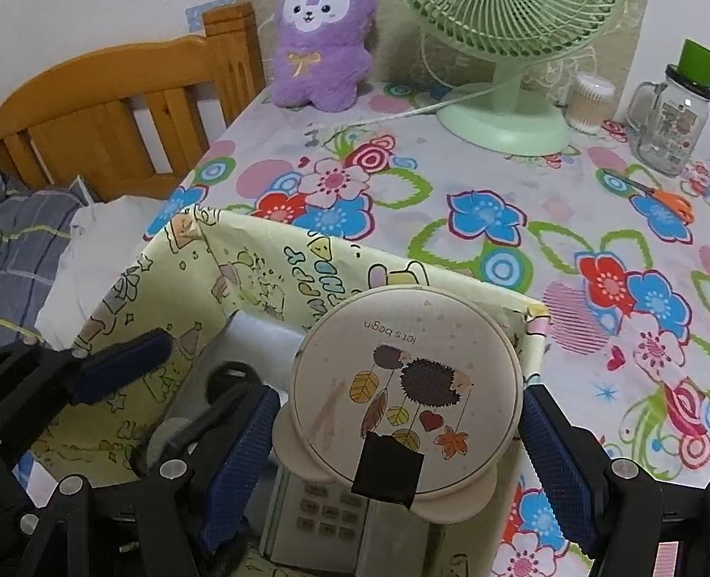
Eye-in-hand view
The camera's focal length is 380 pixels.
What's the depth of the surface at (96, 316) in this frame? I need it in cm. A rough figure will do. 16 cm.
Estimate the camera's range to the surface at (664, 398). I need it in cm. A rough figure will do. 20 cm.
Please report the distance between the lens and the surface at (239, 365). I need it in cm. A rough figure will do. 24 cm.
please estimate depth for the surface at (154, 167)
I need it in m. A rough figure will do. 0.72 m.
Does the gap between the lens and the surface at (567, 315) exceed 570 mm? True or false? False.
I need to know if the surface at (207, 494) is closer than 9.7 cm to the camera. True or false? True.
